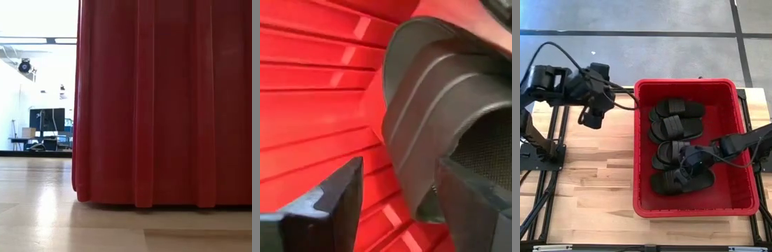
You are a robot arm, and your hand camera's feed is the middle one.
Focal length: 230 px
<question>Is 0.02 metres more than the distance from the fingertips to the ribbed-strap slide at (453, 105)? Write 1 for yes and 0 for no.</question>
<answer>0</answer>
